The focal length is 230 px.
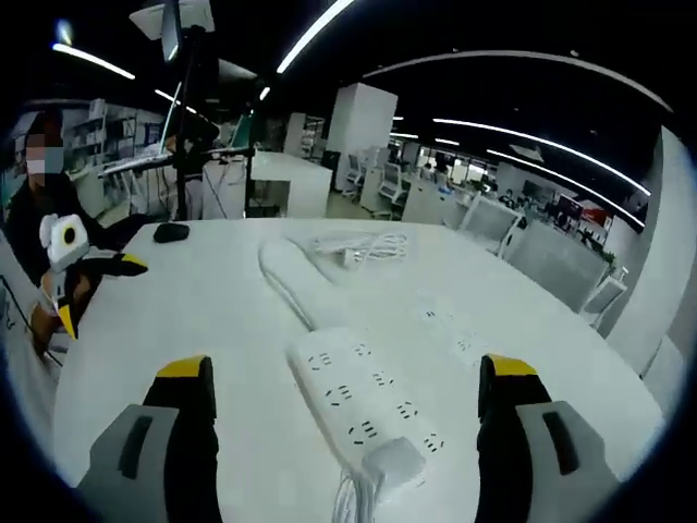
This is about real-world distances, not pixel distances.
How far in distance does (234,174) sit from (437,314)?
6.167 feet

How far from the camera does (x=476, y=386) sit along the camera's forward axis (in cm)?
24.2

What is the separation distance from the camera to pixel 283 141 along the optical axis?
4.939 m

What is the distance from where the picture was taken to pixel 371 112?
12.917 ft

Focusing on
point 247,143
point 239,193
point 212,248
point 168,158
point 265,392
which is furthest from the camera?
point 239,193

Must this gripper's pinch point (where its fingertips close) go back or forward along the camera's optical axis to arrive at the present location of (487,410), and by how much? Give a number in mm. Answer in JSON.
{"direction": "back", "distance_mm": 61}

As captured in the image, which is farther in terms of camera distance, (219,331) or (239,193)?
(239,193)

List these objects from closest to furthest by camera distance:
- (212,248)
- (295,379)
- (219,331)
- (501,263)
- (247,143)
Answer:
(295,379), (219,331), (212,248), (501,263), (247,143)

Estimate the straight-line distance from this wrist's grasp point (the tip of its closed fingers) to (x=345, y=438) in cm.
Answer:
10.2

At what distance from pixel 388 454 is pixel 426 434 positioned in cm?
4.4

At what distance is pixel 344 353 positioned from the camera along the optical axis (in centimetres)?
23.8

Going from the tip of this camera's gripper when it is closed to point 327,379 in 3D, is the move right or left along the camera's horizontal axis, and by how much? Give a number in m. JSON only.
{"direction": "left", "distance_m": 0.030}

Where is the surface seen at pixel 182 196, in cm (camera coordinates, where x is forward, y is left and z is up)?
(75.9, 68.2, 26.6)

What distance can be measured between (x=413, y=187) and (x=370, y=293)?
2811 mm

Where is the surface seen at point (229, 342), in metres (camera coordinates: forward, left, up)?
(0.252, 0.148, -0.104)

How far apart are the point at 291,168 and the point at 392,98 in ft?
11.522

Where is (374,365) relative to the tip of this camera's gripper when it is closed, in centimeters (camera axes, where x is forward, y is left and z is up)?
(10.4, -1.9, -5.9)

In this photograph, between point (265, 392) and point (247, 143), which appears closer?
point (265, 392)

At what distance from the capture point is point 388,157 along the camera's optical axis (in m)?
3.657

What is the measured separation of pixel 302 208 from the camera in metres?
2.139

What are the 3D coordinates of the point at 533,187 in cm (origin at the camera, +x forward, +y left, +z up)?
(334.8, -376.9, 146.5)

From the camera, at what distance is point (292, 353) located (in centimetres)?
24.7

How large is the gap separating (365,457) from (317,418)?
0.069m

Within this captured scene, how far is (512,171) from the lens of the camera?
12.072 ft

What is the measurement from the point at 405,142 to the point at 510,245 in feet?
13.180

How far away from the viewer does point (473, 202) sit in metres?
1.404

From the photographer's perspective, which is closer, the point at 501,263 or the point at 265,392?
the point at 265,392
